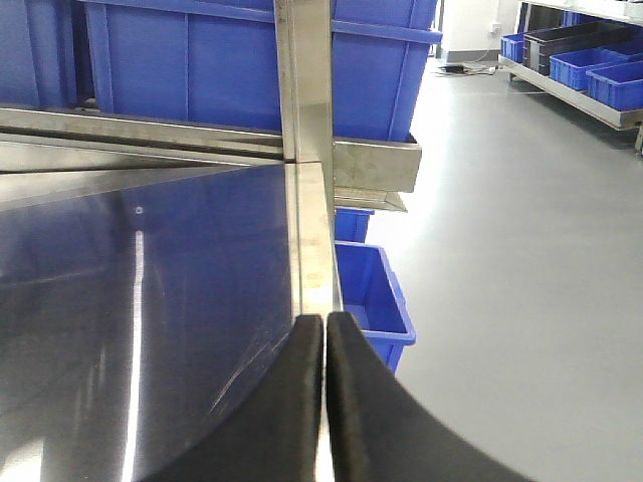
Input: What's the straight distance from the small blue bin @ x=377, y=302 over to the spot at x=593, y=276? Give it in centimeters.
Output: Somewhere around 101.2 centimeters.
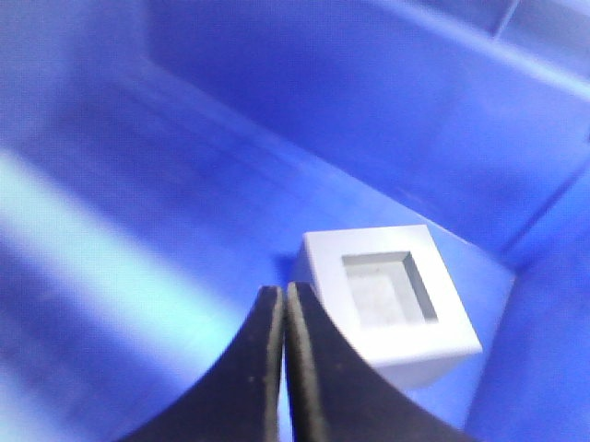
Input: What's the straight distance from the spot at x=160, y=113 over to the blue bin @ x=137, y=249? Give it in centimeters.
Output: Somewhere around 17.6 centimeters.
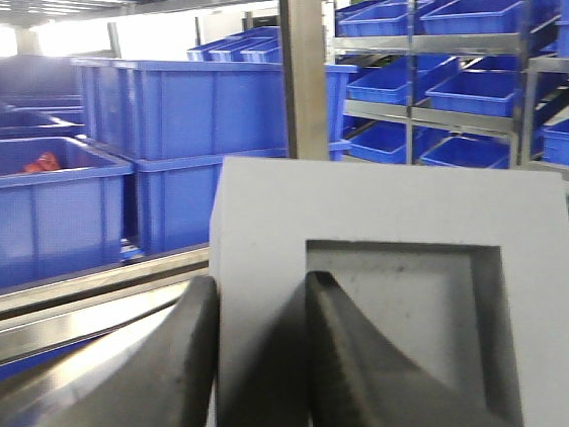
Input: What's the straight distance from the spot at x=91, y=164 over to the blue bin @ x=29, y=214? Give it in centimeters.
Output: Somewhere around 20.3 centimeters.
